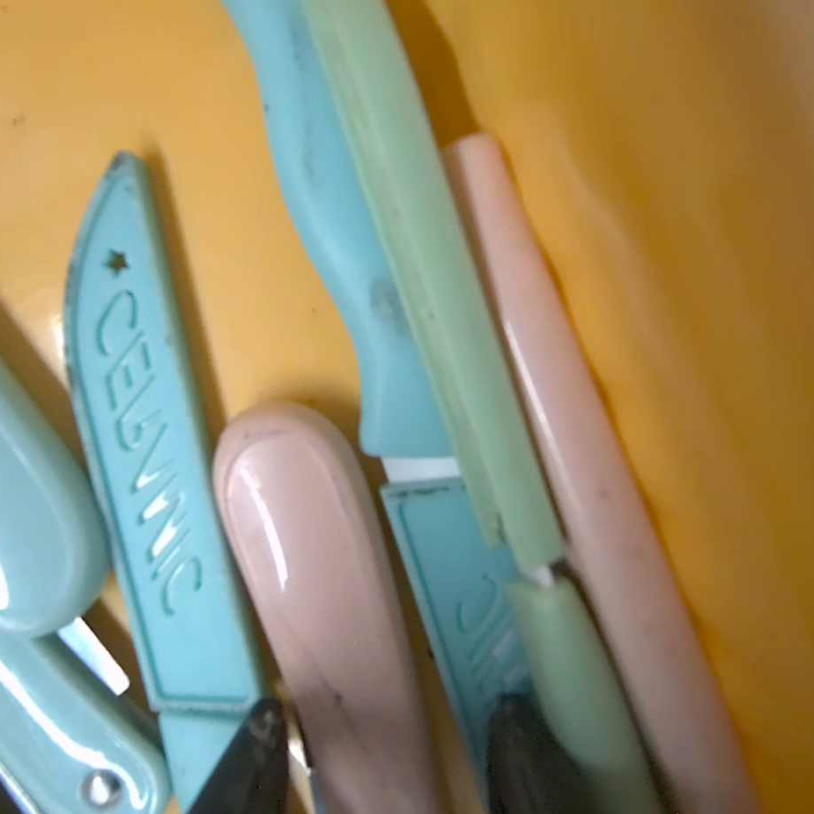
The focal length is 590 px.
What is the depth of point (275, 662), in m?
0.095
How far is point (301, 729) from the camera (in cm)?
9.1
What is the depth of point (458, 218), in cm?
7.7
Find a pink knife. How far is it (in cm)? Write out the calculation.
Pixel: (294, 502)
Endpoints: (290, 690), (409, 653)
Apparent span = √((409 - 290)² + (690 - 653)²) = 125 px
True span ≈ 1.9 cm
Depth = focal length × true span / apparent span = 590 × 1.9 / 125 = 9.0 cm
